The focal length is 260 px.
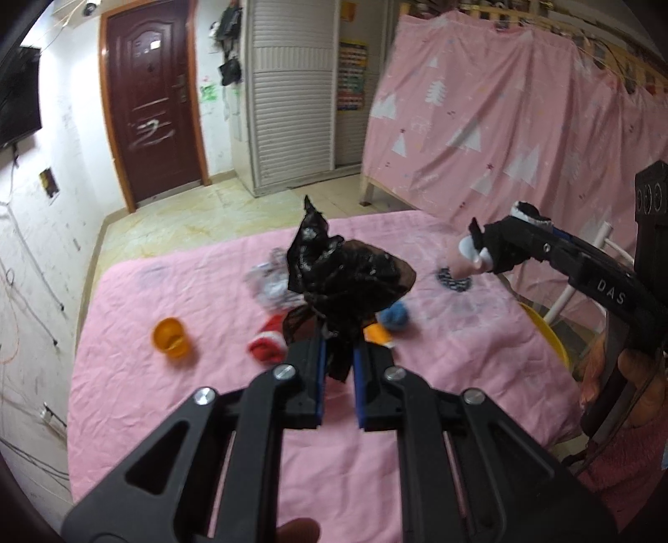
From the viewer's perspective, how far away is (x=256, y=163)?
6.037ft

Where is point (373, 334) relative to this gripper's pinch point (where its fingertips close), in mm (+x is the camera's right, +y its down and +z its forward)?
(34, 33, 110)

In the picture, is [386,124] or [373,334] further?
[386,124]

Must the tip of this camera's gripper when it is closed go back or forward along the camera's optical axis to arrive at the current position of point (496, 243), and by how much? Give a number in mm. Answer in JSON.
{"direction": "forward", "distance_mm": 28}

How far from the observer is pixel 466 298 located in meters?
0.293

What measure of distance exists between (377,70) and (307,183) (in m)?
1.298

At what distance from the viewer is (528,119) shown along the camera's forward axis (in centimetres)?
84.4

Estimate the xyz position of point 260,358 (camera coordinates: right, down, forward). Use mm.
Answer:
(-64, 79, 198)

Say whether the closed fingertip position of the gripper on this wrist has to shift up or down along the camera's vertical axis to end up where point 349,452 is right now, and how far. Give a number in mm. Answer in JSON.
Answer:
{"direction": "down", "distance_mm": 111}

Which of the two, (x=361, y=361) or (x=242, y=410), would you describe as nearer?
(x=242, y=410)

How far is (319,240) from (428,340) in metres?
0.185

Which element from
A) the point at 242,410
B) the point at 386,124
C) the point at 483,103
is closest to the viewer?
the point at 242,410

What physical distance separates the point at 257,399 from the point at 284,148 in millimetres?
2108

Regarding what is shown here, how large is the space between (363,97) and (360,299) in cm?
246.1

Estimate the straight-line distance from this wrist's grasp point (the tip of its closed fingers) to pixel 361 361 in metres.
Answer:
0.044

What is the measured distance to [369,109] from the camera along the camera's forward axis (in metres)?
2.128

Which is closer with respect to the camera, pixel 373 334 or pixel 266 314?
pixel 373 334

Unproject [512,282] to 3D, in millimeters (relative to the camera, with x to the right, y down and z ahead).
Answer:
(886, 96, 1091)

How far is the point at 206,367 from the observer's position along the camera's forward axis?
0.209 metres

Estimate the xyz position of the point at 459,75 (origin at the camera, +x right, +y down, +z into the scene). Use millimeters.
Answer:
(667, -1037, 1020)

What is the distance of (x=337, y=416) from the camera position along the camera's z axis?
18.6 cm

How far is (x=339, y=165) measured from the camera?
7.707 ft

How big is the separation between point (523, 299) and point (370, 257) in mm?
1403

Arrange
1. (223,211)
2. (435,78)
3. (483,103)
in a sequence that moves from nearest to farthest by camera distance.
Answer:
(483,103) < (435,78) < (223,211)

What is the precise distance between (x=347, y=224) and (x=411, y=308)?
171 mm

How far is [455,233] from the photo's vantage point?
1.297ft

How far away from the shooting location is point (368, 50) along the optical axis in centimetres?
170.3
